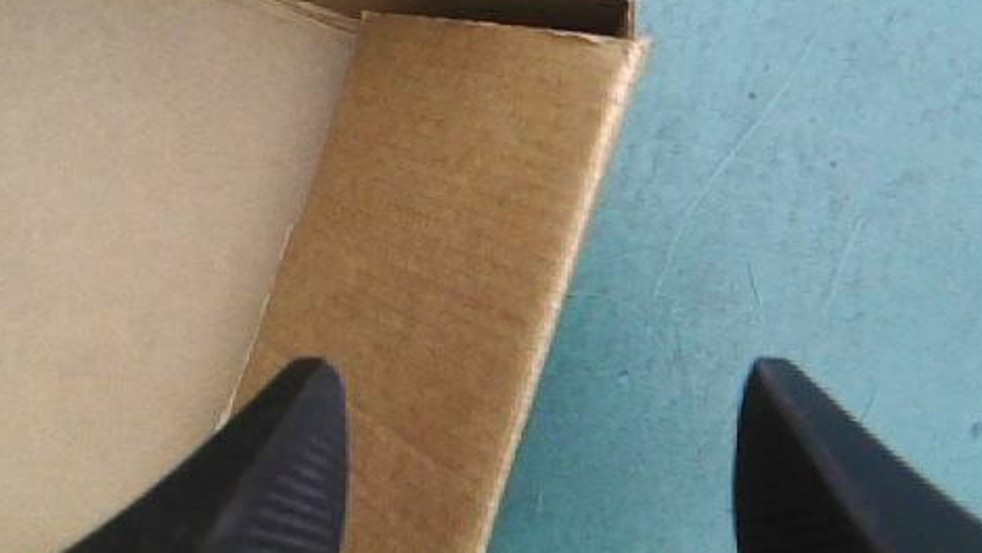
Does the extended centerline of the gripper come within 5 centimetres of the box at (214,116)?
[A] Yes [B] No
B
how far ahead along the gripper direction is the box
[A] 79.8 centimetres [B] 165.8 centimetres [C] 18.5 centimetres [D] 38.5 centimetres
C
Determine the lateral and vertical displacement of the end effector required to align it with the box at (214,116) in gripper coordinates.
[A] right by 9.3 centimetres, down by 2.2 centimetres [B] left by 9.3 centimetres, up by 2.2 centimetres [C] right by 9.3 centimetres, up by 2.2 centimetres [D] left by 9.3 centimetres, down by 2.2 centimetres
D
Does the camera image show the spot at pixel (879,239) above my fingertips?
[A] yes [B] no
A
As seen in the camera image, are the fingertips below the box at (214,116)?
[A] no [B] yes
B
